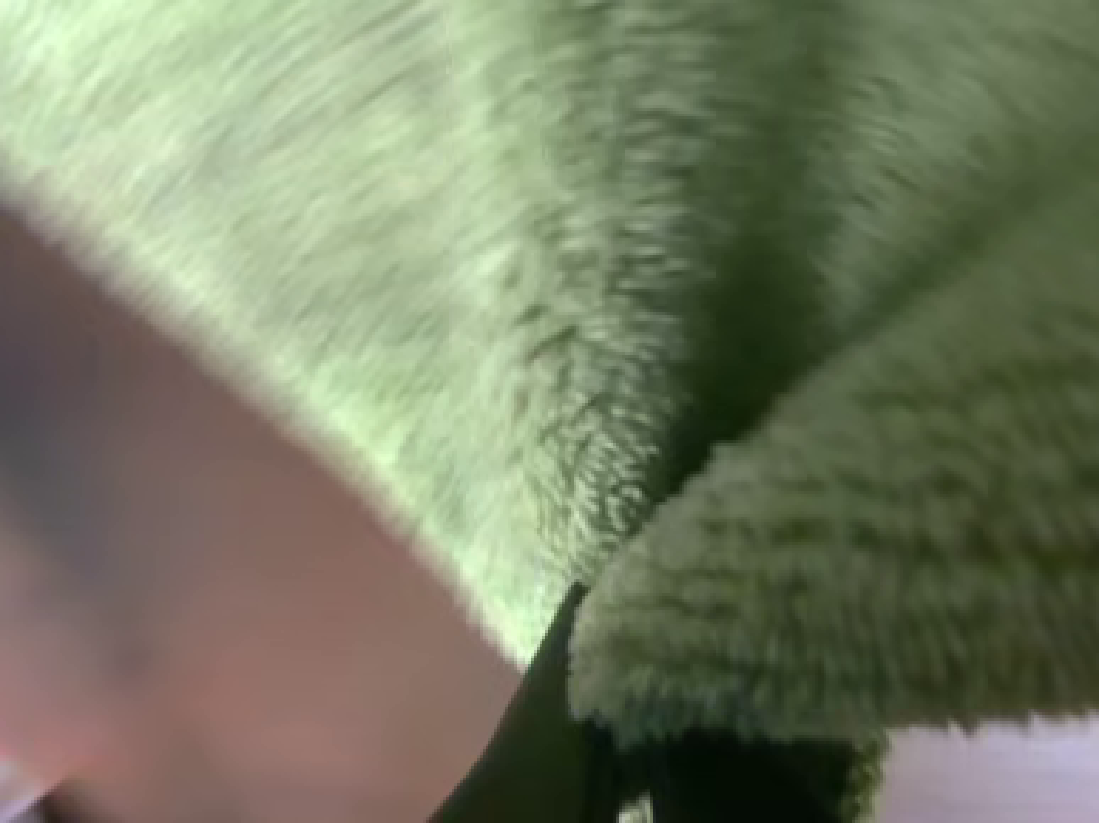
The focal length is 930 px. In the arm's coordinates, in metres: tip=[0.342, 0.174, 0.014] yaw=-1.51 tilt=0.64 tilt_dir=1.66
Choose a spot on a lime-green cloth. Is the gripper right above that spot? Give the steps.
Lime-green cloth: pixel (981, 401)
Where the gripper would land: (744, 517)
Error right in the image ~ 0.028 m
Error up in the image ~ 0.033 m
Image right, in the arm's axes = (cos(yaw), sin(yaw)) = (cos(-1.51), sin(-1.51)) = (0.061, -0.998)
Image up, in the arm's axes = (-sin(yaw), cos(yaw)) = (0.998, 0.061)
Move = error right * image right + error up * image up = 0.028 * (0.061, -0.998) + 0.033 * (0.998, 0.061) = (0.035, -0.026) m
New position = tip + move = (0.342, 0.174) + (0.035, -0.026) = (0.377, 0.148) m
Distance to move = sqrt(0.035**2 + (-0.026)**2) = 0.044 m
Lined up (within 0.02 m)? 0.044 >= 0.02, so no
